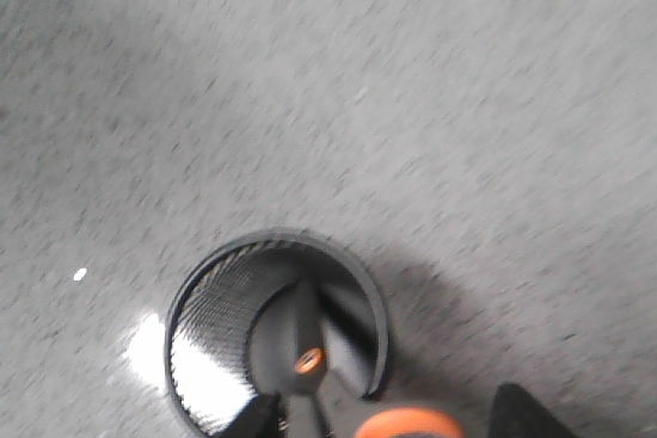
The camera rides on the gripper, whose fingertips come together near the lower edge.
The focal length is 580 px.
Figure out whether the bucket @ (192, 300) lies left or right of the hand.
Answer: left
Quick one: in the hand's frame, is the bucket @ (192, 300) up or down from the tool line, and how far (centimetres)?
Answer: 2.3 down
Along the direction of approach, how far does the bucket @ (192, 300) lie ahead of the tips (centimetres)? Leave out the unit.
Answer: 12.2
